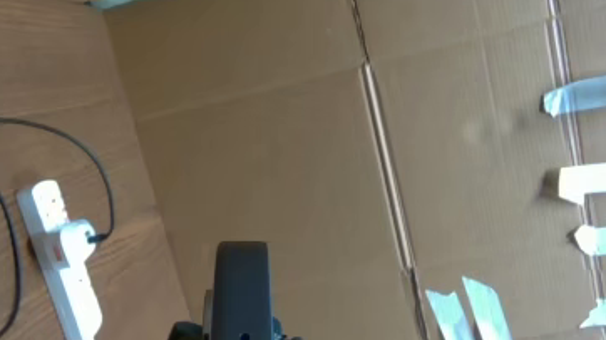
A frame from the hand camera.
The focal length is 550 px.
> how far apart pixel <287, 293> and pixel <327, 54>
I need it in centimeters.
44.7
> Estimate the distance between the camera and pixel <106, 228>. I need it in centimeters.
81.6
> distance camera pixel <210, 258>
I need it in centimeters.
103.4
> I want to know how far pixel <531, 109> is from pixel <106, 228>. I need it in centimeters.
72.0
> how far behind pixel <94, 262>, depth-wise, is pixel <287, 293>, in centimeters?
27.2
> 50 cm — is pixel <327, 54> closer than that to the camera?
No.
